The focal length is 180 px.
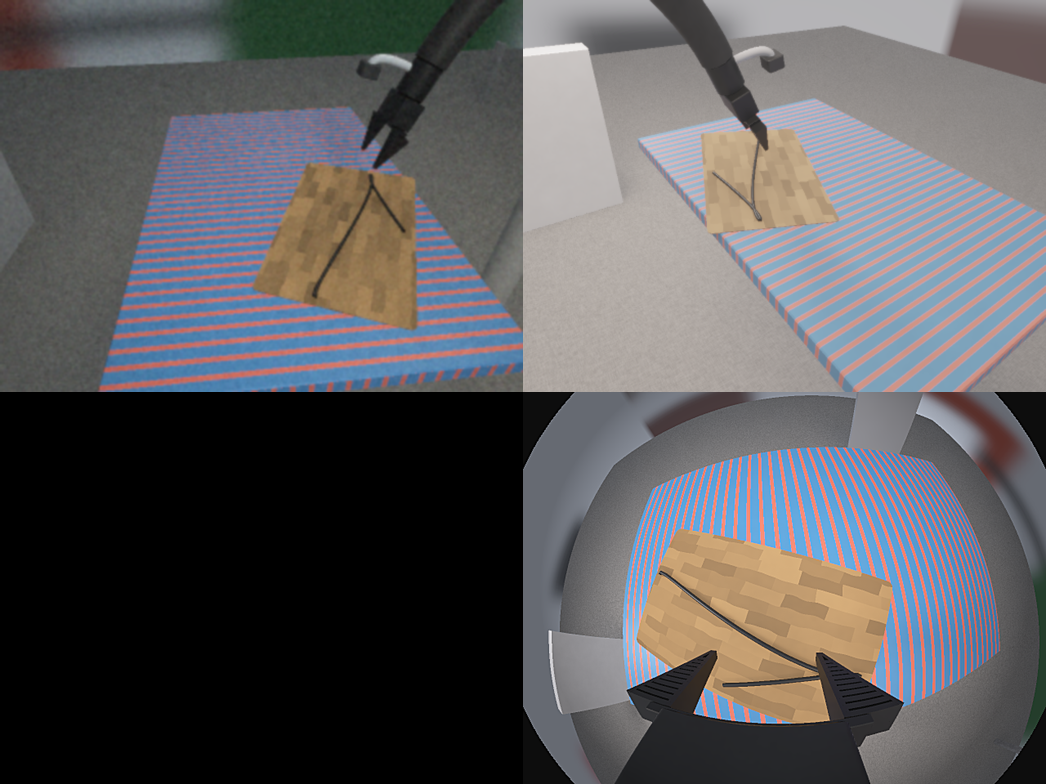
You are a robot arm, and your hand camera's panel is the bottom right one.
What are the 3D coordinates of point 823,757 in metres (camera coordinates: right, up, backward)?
(0.012, -0.052, -0.036)

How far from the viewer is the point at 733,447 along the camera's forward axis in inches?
66.55

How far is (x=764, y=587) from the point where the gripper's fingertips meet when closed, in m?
0.139

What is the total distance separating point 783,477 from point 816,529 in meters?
0.145

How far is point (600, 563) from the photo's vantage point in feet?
4.866

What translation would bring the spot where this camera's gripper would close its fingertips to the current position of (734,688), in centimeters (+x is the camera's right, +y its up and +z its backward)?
(-5.8, -9.1, -9.3)

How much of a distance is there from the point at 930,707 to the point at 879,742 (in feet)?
1.608

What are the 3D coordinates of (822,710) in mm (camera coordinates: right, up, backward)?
(53, -173, -206)

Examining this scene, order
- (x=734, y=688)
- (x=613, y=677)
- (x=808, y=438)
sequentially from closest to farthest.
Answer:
1. (x=734, y=688)
2. (x=613, y=677)
3. (x=808, y=438)

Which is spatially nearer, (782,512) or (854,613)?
(854,613)

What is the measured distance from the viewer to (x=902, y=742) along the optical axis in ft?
2.606

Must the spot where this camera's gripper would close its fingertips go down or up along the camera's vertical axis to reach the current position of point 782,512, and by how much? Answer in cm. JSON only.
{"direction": "up", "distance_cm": 18.4}

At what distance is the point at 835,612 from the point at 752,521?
0.659 ft

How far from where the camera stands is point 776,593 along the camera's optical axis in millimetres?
254

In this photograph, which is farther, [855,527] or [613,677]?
[613,677]

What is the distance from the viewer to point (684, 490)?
13.25 inches

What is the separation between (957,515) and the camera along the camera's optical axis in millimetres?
266

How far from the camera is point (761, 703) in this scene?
0.216 metres

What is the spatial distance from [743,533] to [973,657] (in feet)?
1.665

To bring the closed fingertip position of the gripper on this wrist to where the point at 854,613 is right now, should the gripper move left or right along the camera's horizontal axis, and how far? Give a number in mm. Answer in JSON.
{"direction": "right", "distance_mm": 114}

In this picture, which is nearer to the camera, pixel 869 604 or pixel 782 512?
pixel 869 604

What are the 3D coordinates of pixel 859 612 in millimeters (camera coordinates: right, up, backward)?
(106, -34, -237)

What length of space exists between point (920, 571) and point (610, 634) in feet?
7.817

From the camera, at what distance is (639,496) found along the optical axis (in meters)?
1.690

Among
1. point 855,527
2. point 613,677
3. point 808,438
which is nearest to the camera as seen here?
point 855,527

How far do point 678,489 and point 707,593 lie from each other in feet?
0.987

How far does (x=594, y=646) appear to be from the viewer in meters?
0.712
